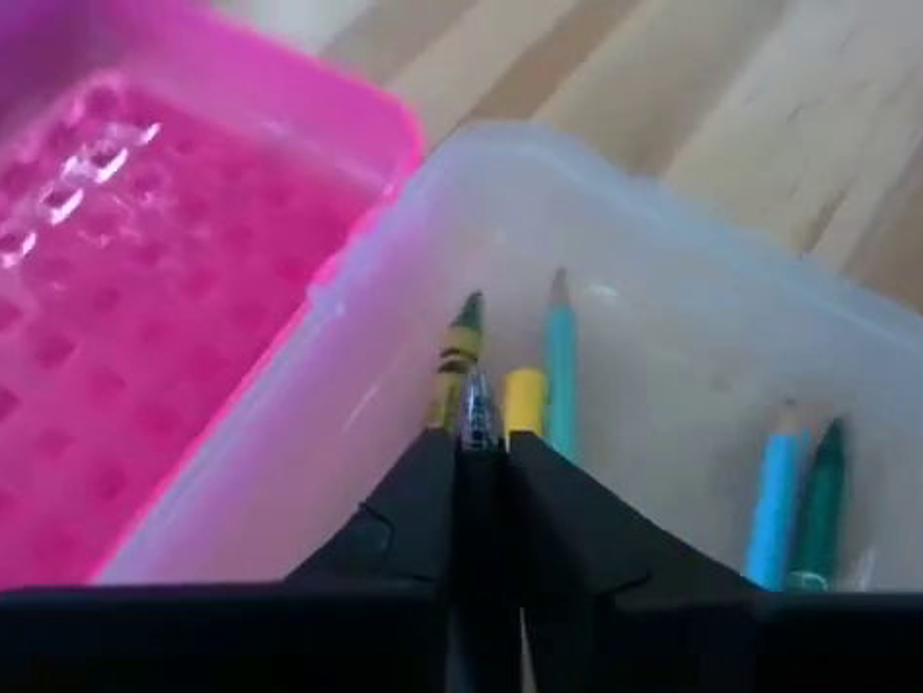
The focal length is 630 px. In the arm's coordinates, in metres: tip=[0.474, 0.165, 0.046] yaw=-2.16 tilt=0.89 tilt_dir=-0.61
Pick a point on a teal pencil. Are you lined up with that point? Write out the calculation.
Teal pencil: at (559, 322)
Where the gripper would land, going straight down: (474, 525)
Offset right in the image ~ 0.023 m
Offset up in the image ~ 0.049 m
Image right, in the arm's axes = (cos(yaw), sin(yaw)) = (cos(-2.16), sin(-2.16)) = (-0.556, -0.831)
Image up, in the arm's axes = (-sin(yaw), cos(yaw)) = (0.831, -0.556)
Move = offset right * image right + offset up * image up = 0.023 * (-0.556, -0.831) + 0.049 * (0.831, -0.556) = (0.028, -0.046) m
Goal = tip + move = (0.474, 0.165) + (0.028, -0.046) = (0.502, 0.119) m
Length of the move = sqrt(0.028**2 + (-0.046)**2) = 0.054 m
Lined up (within 0.02 m)? 0.054 >= 0.02, so no
